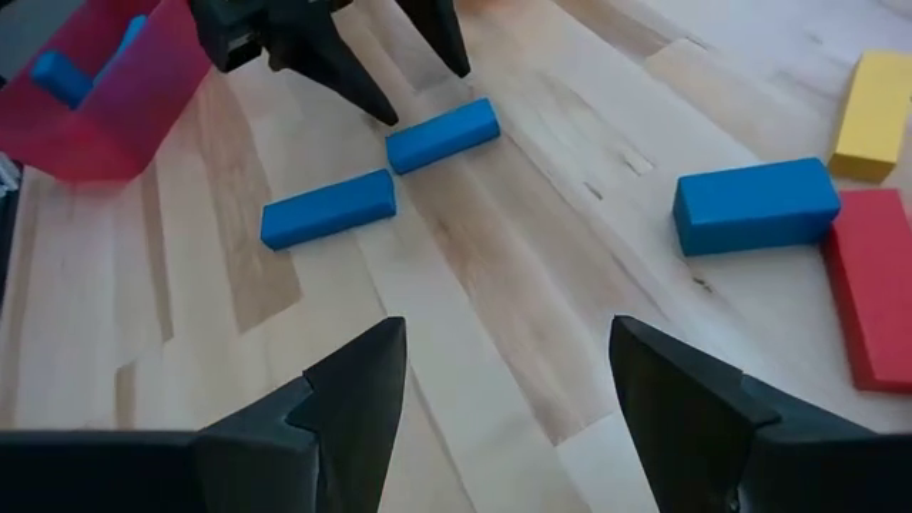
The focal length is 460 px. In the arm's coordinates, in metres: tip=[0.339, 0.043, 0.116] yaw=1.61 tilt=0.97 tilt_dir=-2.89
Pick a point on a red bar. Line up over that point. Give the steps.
Red bar: pixel (869, 240)
Going straight down, the gripper lands at: (566, 441)
Gap right in the picture: about 0.141 m
Gap up in the picture: about 0.072 m
Picture right, in the arm's axes = (cos(yaw), sin(yaw)) = (cos(1.61), sin(1.61)) = (-0.039, 0.999)
Picture up, in the arm's axes = (-sin(yaw), cos(yaw)) = (-0.999, -0.039)
Move = gap right * picture right + gap up * picture up = 0.141 * (-0.039, 0.999) + 0.072 * (-0.999, -0.039) = (-0.077, 0.138) m
Goal = tip + move = (0.339, 0.043) + (-0.077, 0.138) = (0.262, 0.181) m
Length of the move = sqrt((-0.077)^2 + 0.138^2) = 0.158 m
Lined up already (within 0.02 m)? 0.158 >= 0.02, so no
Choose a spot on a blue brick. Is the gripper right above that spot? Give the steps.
Blue brick: pixel (755, 207)
Going straight down, the gripper lands at: (566, 441)
Gap right in the picture: about 0.097 m
Gap up in the picture: about 0.087 m
Picture right, in the arm's axes = (cos(yaw), sin(yaw)) = (cos(1.61), sin(1.61)) = (-0.039, 0.999)
Picture up, in the arm's axes = (-sin(yaw), cos(yaw)) = (-0.999, -0.039)
Move = gap right * picture right + gap up * picture up = 0.097 * (-0.039, 0.999) + 0.087 * (-0.999, -0.039) = (-0.091, 0.094) m
Goal = tip + move = (0.339, 0.043) + (-0.091, 0.094) = (0.248, 0.137) m
Length of the move = sqrt((-0.091)^2 + 0.094^2) = 0.131 m
Lined up (within 0.02 m)? 0.131 >= 0.02, so no
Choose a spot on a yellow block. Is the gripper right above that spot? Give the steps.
Yellow block: pixel (869, 140)
Going straight down, the gripper lands at: (566, 441)
Gap right in the picture: about 0.162 m
Gap up in the picture: about 0.125 m
Picture right, in the arm's axes = (cos(yaw), sin(yaw)) = (cos(1.61), sin(1.61)) = (-0.039, 0.999)
Picture up, in the arm's axes = (-sin(yaw), cos(yaw)) = (-0.999, -0.039)
Move = gap right * picture right + gap up * picture up = 0.162 * (-0.039, 0.999) + 0.125 * (-0.999, -0.039) = (-0.131, 0.157) m
Goal = tip + move = (0.339, 0.043) + (-0.131, 0.157) = (0.208, 0.200) m
Length of the move = sqrt((-0.131)^2 + 0.157^2) = 0.204 m
Lined up (within 0.02 m)? 0.204 >= 0.02, so no
